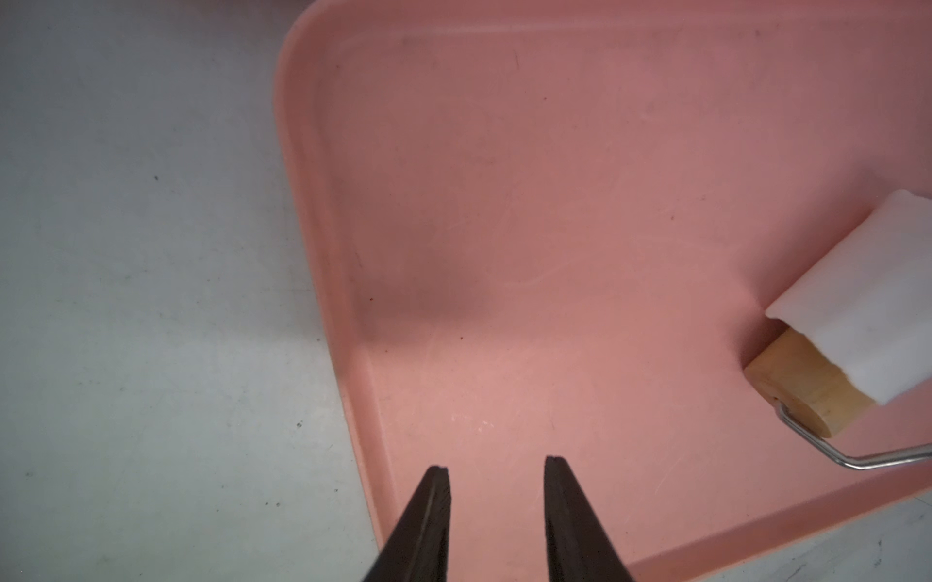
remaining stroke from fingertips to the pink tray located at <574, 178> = 0.074 m
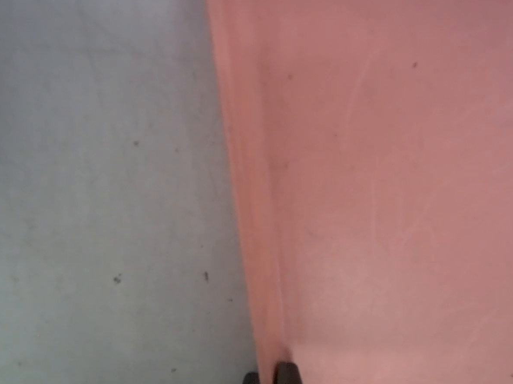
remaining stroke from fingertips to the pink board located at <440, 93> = 0.016 m
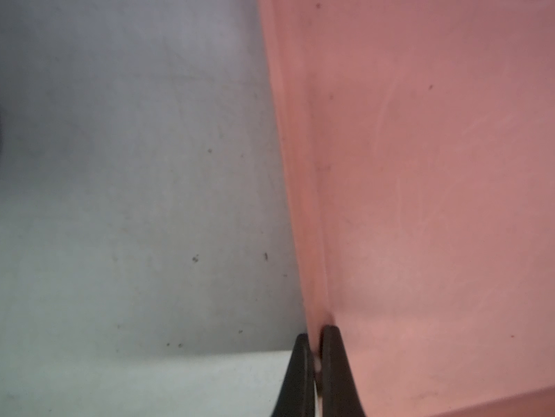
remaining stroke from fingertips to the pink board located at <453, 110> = 0.015 m
